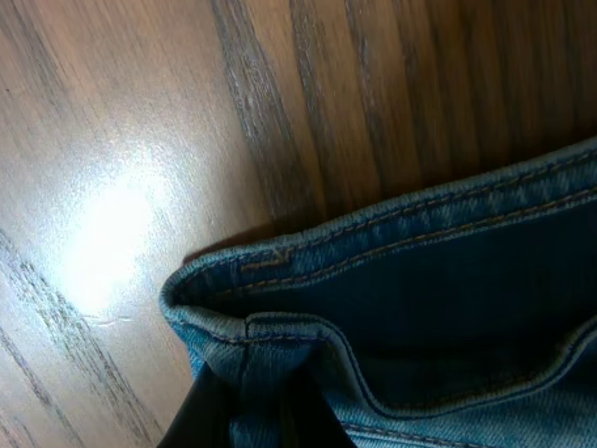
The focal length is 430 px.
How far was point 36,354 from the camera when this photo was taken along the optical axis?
98mm

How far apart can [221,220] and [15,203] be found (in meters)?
0.045

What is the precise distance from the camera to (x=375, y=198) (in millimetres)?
87

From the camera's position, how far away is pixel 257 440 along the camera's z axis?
8.2cm

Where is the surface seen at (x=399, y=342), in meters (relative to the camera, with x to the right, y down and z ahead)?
(0.022, 0.026, 0.095)

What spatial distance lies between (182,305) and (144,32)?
0.054 metres

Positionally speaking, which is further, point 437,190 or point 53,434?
point 53,434

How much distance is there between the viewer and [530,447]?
9.5cm

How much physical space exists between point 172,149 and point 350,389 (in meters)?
0.062

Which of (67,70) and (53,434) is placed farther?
(53,434)

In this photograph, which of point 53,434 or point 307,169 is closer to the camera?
point 307,169

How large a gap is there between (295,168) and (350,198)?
0.013m

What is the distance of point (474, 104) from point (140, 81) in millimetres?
62

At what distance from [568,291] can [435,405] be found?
3.6 cm

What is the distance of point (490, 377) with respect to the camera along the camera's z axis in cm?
9.4

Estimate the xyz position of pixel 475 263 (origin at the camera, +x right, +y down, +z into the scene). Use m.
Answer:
(0.035, 0.008, 0.089)

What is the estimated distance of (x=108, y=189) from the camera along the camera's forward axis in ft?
0.277

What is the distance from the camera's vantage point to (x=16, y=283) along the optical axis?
9.1 cm

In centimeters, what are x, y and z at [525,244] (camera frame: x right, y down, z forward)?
(4.4, 0.4, 8.8)

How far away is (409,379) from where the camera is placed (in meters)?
0.095

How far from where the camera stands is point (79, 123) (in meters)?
0.080
